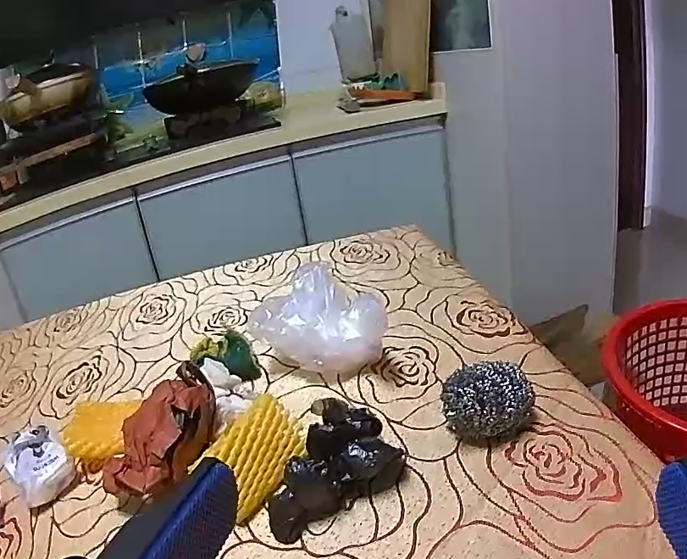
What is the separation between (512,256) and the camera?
3.694 ft

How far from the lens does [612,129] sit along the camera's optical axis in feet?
3.51

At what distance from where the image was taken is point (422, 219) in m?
1.33

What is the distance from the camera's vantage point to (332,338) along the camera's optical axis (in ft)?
1.30

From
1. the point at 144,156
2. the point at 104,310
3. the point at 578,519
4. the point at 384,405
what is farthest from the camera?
the point at 144,156

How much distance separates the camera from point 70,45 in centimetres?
131.7

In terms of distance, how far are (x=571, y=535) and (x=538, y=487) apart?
0.132 ft

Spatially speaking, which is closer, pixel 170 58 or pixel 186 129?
pixel 186 129

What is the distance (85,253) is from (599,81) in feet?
4.01

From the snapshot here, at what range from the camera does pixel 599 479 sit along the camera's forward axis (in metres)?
0.26

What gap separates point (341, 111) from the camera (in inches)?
50.84

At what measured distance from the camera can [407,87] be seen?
4.192 ft

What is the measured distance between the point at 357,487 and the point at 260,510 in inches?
2.44

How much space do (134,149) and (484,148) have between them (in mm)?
886

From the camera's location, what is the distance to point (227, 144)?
1129mm

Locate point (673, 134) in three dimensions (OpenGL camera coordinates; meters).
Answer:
(1.516, 0.726, -2.044)

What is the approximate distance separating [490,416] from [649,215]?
2.52 meters

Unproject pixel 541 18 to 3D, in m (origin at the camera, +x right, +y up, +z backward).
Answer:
(0.382, 0.551, -0.931)

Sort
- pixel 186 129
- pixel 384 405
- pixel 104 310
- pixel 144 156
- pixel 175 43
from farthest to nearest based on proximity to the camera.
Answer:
pixel 175 43, pixel 186 129, pixel 144 156, pixel 104 310, pixel 384 405

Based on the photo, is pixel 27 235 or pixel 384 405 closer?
pixel 384 405

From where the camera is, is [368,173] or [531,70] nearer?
[531,70]

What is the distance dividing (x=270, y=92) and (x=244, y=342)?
4.474ft

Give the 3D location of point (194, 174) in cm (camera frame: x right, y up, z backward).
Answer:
(-33.9, 23.5, -112.9)
